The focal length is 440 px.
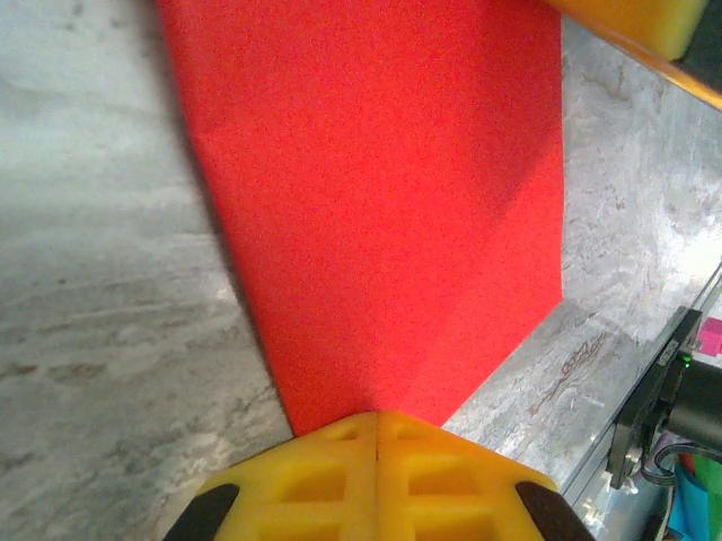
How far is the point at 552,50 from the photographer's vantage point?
102 mm

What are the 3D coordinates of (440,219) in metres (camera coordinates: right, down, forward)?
(0.015, -0.011, 0.090)

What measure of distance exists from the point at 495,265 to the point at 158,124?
84 mm

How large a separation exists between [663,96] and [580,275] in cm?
8.9

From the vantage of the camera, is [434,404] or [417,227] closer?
[417,227]

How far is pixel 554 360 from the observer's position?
0.169 m

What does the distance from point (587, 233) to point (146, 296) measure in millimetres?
151

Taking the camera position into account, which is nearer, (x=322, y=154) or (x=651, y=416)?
(x=322, y=154)

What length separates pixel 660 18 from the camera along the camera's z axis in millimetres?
64

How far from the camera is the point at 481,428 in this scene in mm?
136

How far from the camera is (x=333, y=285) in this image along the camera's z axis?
0.242ft

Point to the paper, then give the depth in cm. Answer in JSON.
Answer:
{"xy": [384, 192], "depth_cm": 7.7}

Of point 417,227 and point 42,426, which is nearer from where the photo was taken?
point 42,426

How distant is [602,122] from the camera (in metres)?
0.143

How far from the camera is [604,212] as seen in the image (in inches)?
6.54

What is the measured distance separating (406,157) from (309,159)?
0.021 m

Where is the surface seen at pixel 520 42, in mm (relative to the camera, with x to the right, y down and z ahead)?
(33, -48, 93)

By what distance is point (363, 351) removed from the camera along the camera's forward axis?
83 mm
